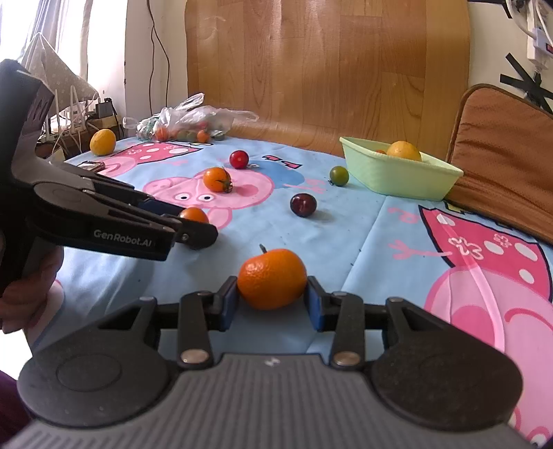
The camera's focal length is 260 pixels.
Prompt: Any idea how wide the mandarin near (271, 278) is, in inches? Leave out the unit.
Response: 1.4

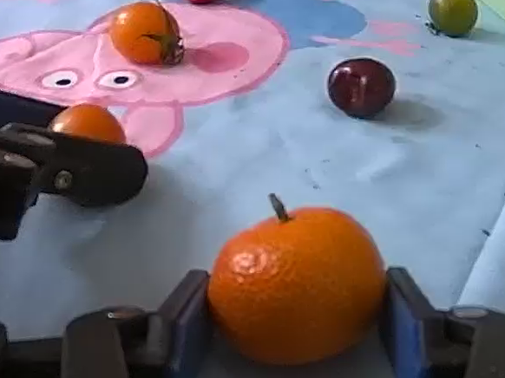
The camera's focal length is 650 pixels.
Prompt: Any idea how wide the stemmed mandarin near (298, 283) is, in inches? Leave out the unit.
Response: 1.4

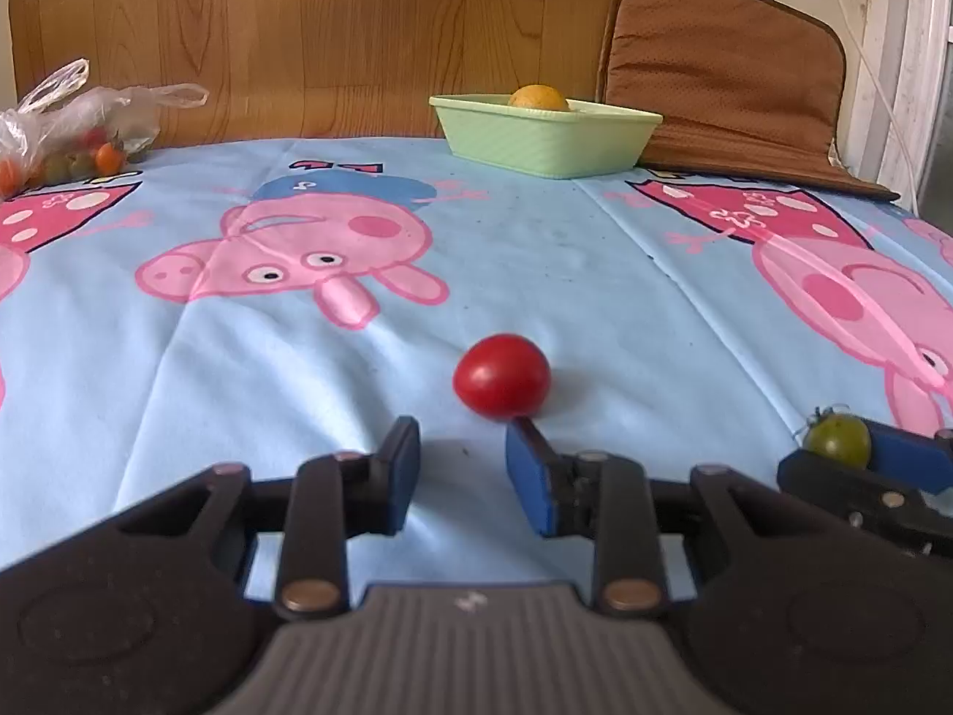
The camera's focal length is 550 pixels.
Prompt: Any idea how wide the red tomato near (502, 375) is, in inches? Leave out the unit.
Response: 1.2

